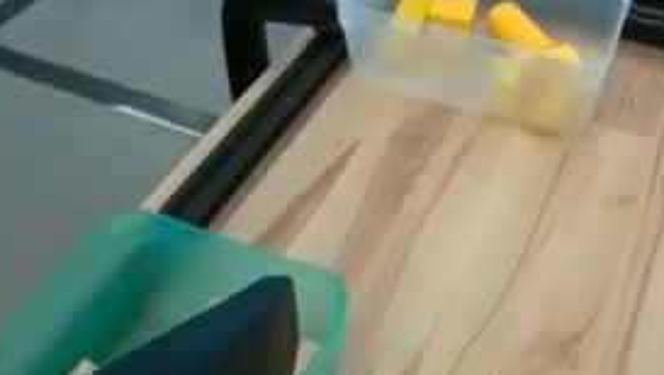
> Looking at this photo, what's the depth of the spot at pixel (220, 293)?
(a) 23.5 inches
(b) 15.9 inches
b
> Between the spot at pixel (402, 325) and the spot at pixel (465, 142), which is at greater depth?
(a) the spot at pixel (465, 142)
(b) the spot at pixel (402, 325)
a
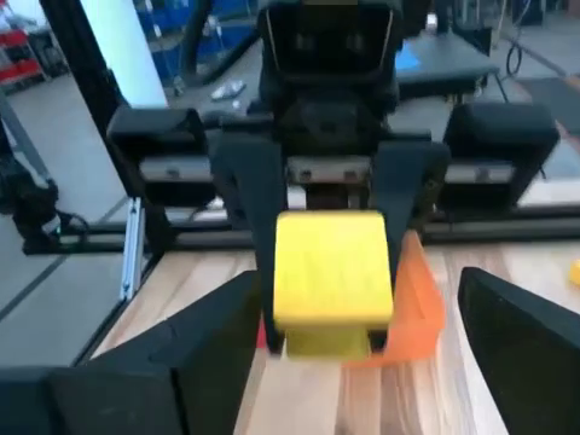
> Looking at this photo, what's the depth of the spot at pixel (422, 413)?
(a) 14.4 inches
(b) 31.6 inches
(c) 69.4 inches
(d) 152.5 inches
a
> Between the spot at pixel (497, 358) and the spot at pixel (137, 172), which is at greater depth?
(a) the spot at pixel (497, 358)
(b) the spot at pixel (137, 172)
b
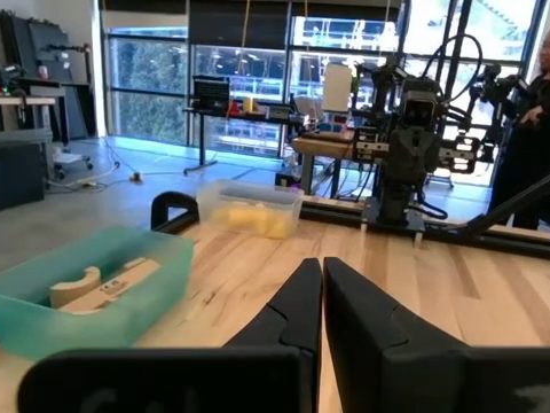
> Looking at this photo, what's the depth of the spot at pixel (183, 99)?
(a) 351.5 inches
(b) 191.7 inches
b
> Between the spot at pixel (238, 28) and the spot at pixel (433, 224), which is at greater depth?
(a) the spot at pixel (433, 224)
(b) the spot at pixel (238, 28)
b
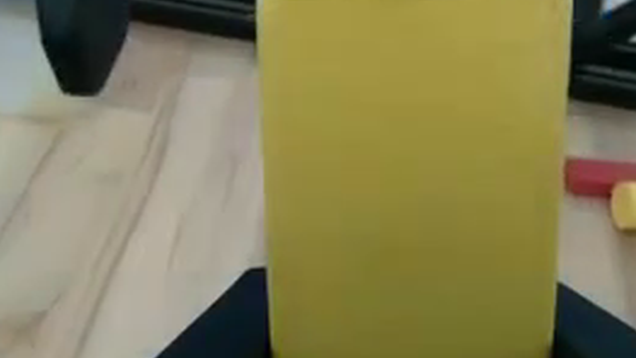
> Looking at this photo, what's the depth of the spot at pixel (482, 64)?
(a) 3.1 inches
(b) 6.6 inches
a
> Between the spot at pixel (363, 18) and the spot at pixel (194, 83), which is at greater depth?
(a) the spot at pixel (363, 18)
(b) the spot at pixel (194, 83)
b
